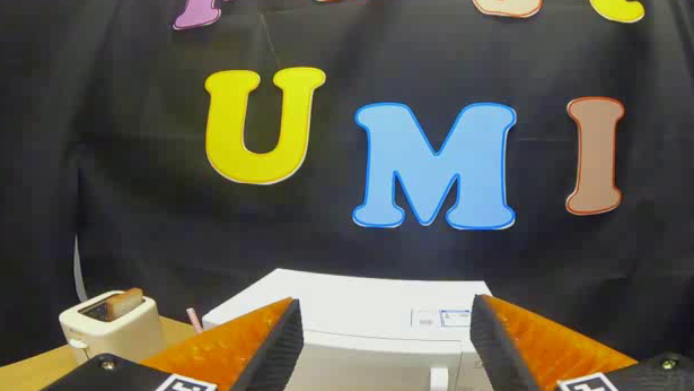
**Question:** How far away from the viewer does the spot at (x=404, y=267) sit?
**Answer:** 76.4cm

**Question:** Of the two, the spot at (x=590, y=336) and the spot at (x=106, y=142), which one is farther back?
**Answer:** The spot at (x=106, y=142)

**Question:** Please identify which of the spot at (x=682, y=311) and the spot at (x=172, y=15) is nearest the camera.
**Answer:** The spot at (x=682, y=311)

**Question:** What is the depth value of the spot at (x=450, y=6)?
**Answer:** 72.7cm

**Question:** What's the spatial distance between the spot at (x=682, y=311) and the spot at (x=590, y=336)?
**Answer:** 27.3cm

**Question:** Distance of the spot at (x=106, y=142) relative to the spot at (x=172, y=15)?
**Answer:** 46.4cm

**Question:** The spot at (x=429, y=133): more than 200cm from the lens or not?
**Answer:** Nope

